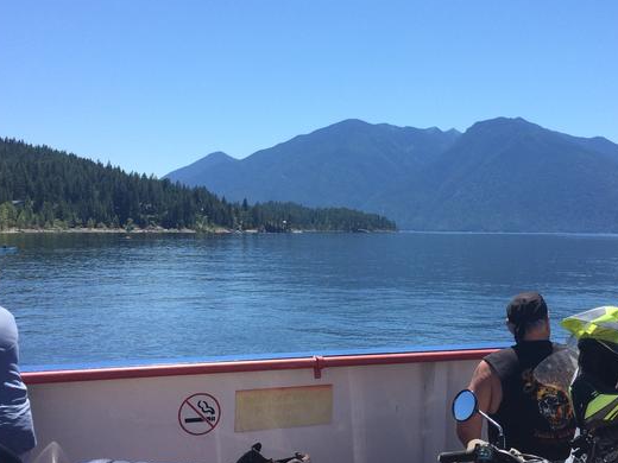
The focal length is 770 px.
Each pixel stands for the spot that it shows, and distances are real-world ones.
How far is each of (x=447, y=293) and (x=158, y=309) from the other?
59.8ft

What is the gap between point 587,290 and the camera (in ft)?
163

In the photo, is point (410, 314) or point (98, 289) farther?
point (98, 289)

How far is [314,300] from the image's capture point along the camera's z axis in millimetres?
46227

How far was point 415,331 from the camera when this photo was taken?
108ft

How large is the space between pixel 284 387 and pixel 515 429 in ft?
4.22

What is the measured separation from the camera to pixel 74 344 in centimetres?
3363

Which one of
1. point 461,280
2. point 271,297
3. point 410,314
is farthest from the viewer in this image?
point 461,280

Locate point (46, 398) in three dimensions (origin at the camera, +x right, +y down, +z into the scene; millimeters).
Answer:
(-1242, 797, 3756)

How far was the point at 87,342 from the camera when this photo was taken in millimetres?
34073

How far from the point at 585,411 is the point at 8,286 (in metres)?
54.7

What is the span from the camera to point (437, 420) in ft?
14.4

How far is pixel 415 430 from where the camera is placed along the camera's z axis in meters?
4.36

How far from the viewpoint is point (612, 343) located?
265 cm

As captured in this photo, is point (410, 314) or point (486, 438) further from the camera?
point (410, 314)

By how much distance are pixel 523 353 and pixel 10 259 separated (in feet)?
258

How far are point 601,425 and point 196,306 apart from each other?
43.1 metres

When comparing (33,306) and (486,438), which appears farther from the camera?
(33,306)

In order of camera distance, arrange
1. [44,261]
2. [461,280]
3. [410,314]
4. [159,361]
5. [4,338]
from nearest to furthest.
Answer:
[4,338] → [159,361] → [410,314] → [461,280] → [44,261]

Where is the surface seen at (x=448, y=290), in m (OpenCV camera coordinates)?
(9.59, 4.05, 52.39)

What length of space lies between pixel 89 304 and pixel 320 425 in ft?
144

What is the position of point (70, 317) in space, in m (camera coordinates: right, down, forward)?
(-12.38, 4.52, 41.23)

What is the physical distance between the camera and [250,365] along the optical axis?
4028 mm
